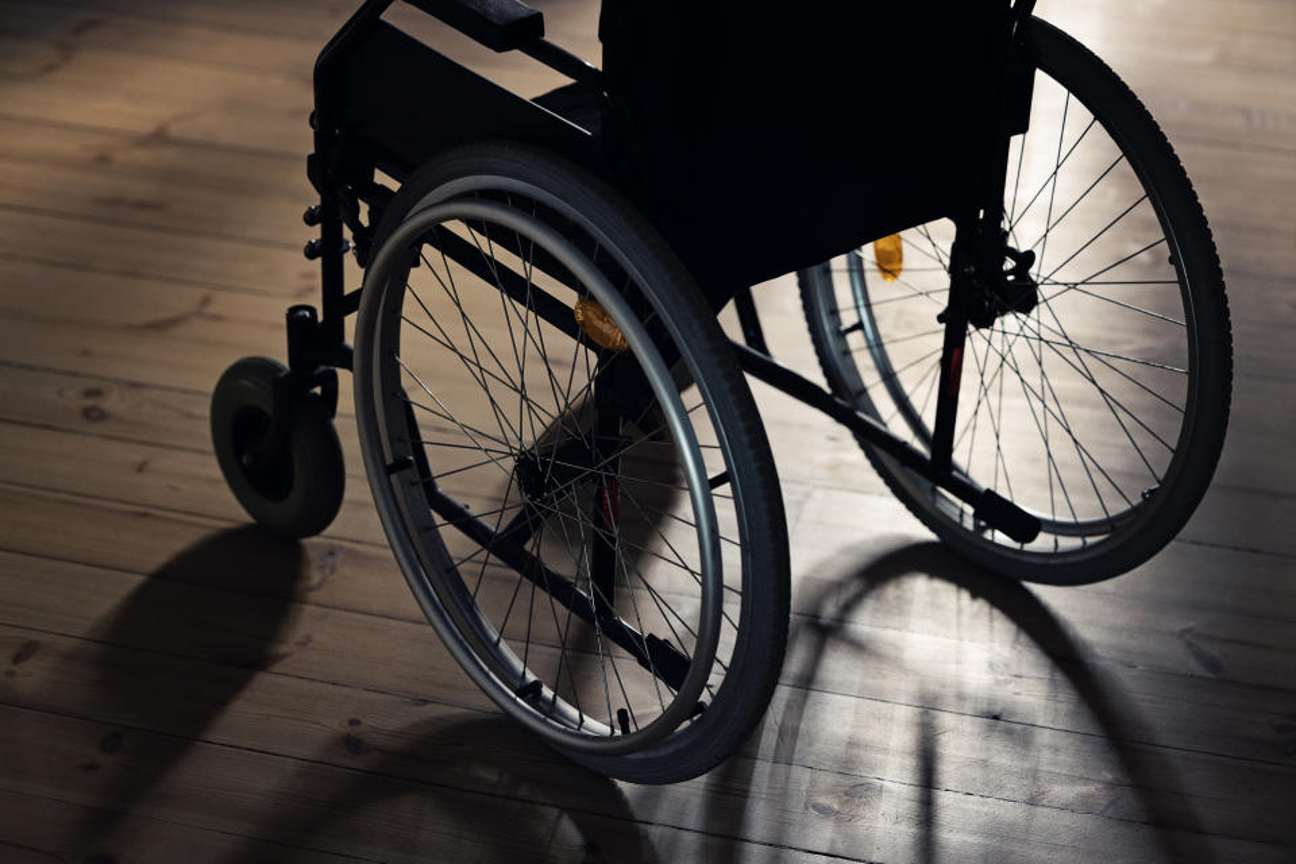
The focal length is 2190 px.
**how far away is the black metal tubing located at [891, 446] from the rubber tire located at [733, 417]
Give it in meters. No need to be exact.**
0.5

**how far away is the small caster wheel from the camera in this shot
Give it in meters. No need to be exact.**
2.4

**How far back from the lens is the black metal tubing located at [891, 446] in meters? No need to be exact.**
2.3

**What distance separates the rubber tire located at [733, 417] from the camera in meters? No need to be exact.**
1.8

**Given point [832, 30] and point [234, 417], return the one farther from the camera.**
point [234, 417]

